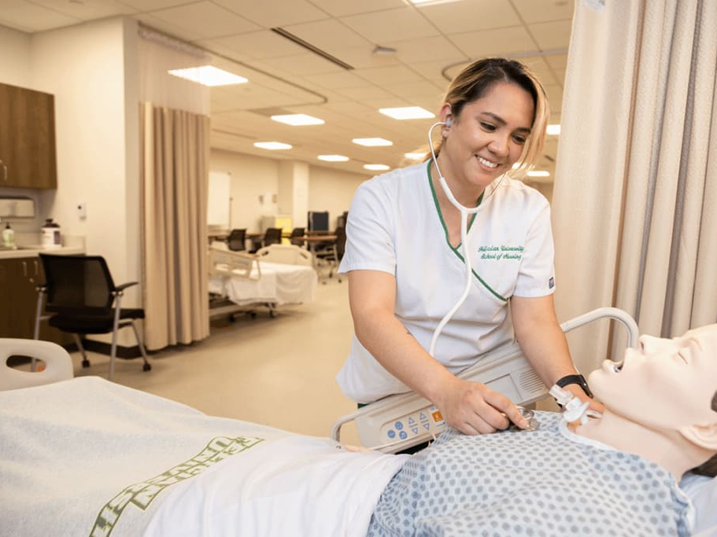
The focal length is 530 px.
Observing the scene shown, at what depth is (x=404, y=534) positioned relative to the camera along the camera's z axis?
2.64ft

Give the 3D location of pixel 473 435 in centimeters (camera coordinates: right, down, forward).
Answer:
(19, 28, 88)

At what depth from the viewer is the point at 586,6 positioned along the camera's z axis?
1.49m

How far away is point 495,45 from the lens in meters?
3.72

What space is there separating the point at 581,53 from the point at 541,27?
207 centimetres

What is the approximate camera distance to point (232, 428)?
1309mm

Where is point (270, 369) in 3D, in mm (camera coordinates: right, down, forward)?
(-611, 705, 3731)

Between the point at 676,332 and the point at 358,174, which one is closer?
the point at 676,332

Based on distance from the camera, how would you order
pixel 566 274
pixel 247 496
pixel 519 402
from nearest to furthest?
pixel 247 496, pixel 519 402, pixel 566 274

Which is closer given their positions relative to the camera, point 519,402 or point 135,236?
point 519,402

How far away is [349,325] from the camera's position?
17.1 ft

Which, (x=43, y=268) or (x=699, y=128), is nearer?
(x=699, y=128)

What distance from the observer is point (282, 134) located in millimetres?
7795

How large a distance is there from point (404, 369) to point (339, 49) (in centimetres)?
340

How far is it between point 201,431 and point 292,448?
311mm

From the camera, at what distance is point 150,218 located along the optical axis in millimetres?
3730

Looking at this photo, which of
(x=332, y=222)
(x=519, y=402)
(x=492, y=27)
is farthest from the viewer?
(x=332, y=222)

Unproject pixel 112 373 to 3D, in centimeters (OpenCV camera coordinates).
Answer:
(-147, 63, 324)

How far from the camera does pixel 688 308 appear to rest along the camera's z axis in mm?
1404

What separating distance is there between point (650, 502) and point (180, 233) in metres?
3.72

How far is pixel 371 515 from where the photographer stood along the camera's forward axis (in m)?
0.86

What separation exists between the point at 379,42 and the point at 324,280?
17.3 feet

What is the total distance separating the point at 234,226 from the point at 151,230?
7.19m
